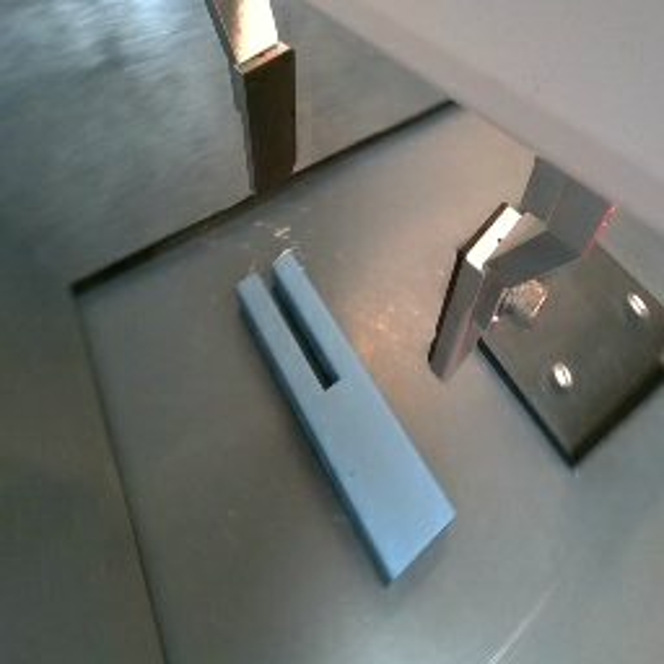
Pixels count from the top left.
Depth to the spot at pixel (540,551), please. 0.200 metres
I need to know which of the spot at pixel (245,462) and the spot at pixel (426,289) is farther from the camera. The spot at pixel (426,289)
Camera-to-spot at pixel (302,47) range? 0.296 metres
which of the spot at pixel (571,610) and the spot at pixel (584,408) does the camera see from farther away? The spot at pixel (584,408)
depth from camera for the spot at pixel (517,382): 0.234 metres
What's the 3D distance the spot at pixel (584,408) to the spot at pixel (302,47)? 0.259 metres
